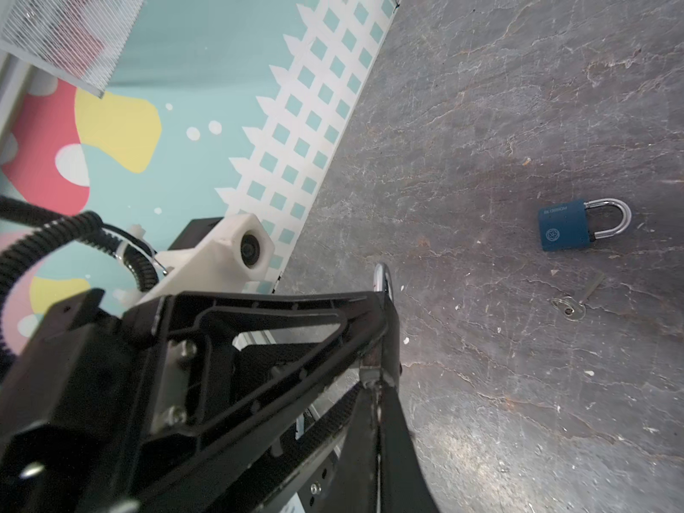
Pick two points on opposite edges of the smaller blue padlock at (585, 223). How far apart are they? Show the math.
Actual size ≈ 3.6 cm
Edges: (582, 200), (588, 245)
Size in pixels = sqrt((588 - 582)^2 + (245 - 200)^2) = 45 px
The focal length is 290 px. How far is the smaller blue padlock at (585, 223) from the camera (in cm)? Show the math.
Depth = focal length * actual size / size in pixels = 290 * 3.6 / 45 = 23.2 cm
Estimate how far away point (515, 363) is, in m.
0.25
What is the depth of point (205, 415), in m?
0.09
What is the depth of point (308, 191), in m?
0.66
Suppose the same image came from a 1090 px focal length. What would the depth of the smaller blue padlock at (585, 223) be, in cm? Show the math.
Depth = focal length * actual size / size in pixels = 1090 * 3.6 / 45 = 87.2 cm
